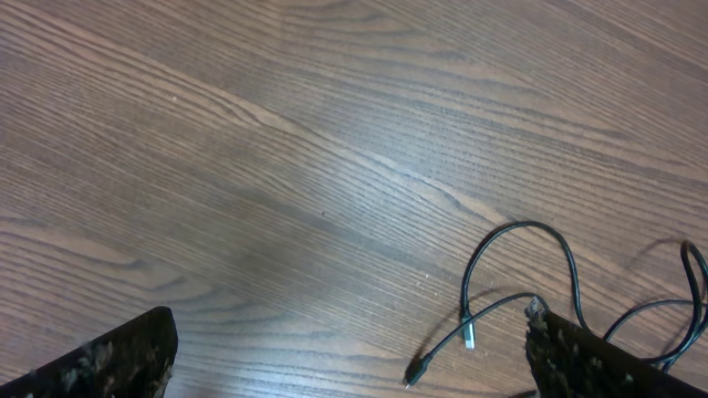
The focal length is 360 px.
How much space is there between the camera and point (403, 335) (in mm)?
336

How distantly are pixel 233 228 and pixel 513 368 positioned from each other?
0.299 metres

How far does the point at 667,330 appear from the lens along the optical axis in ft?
1.208

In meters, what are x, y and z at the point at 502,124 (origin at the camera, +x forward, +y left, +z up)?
(0.341, -0.140, 0.072)

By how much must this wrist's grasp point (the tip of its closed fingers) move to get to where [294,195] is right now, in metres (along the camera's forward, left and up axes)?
(0.225, 0.053, 0.038)

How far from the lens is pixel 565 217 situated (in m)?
0.352

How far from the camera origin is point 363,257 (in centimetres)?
32.9

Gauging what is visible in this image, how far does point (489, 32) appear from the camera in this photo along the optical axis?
0.337 m

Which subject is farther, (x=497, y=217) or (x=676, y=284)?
(x=676, y=284)

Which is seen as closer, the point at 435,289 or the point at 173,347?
the point at 173,347

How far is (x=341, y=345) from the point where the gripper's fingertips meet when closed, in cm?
25.5

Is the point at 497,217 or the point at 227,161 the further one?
the point at 497,217

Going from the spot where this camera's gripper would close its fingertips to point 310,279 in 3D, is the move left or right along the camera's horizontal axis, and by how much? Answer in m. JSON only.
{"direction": "left", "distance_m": 0.040}

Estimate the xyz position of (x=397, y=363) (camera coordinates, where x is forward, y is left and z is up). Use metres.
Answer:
(0.336, -0.040, -0.154)

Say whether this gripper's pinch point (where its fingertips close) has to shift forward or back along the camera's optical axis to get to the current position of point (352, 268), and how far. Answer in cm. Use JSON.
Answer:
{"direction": "forward", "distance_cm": 23.3}

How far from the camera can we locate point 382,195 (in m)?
0.329

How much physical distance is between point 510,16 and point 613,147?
0.166 metres

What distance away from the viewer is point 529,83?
0.343 m

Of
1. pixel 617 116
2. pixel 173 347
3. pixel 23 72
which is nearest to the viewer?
pixel 173 347

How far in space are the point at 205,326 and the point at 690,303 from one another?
484 millimetres

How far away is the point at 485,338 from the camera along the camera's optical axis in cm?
34.5

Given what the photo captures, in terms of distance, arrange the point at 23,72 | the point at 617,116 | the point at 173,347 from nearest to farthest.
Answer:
the point at 173,347 < the point at 23,72 < the point at 617,116

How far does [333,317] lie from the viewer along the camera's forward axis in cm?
32.8

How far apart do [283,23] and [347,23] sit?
57 millimetres

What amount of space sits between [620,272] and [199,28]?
18.18 inches

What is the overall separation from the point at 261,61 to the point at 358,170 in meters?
0.128

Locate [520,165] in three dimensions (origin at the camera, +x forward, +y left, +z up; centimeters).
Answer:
(34.5, -15.9, 3.3)
